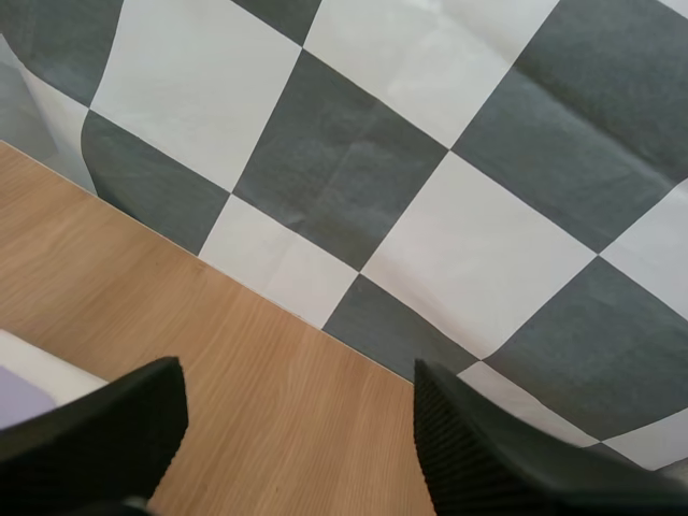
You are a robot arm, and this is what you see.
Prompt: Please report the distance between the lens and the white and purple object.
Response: Around 9.4 in.

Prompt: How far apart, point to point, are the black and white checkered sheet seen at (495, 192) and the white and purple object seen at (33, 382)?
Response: I get 14.0 in.

